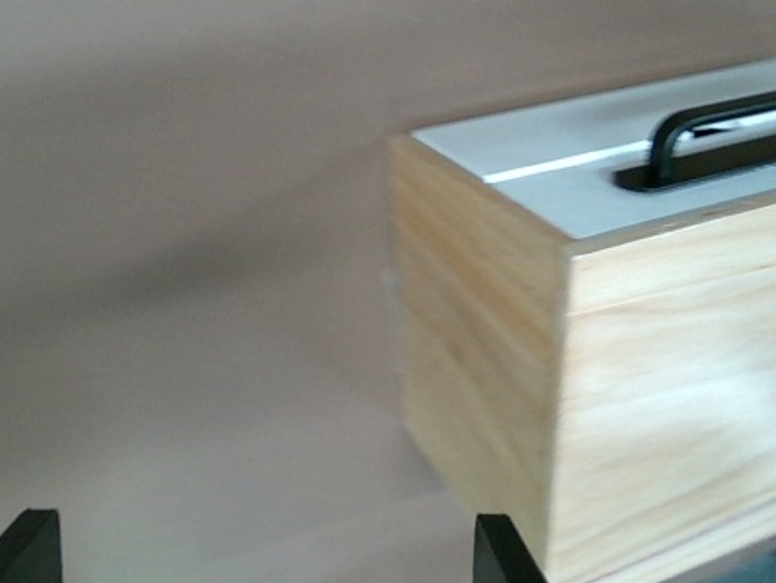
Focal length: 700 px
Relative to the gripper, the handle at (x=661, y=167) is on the right.
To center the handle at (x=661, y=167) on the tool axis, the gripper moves 0.186 metres right and 0.093 metres up.
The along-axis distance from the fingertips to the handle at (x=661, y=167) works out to 0.200 metres.
